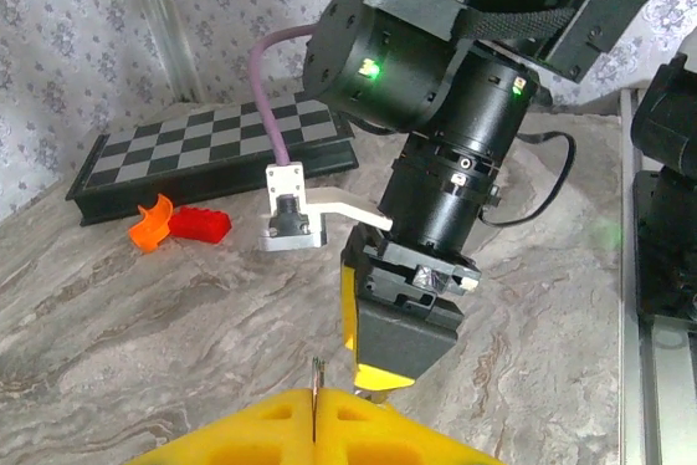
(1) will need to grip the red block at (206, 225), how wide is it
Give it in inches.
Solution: Just about 1.4 in.
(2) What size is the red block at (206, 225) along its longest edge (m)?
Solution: Looks like 0.070 m.
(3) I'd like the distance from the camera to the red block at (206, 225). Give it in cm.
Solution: The depth is 52.8 cm.
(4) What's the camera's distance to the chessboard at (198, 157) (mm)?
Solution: 606 mm, roughly.
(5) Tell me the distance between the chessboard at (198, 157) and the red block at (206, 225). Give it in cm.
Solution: It comes to 12.0 cm.
